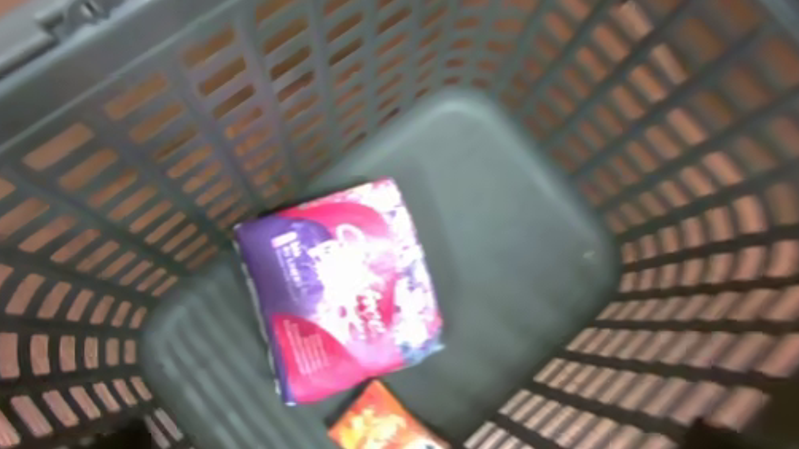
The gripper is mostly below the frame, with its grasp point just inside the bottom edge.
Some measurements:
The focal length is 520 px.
### Tell me how to nudge the arm so it's aiming right at the grey basket near (x=148, y=110). [centimeters] No need to be exact.
11 cm left and 3 cm up.

### What is the separation between the fingertips and the orange packet near (x=379, y=433)? [centimeters] No need to be exact.
About 29 cm.

### Suppose you drive the end effector forward by 9 cm. Would you still come up short of the grey basket near (x=148, y=110)?
yes

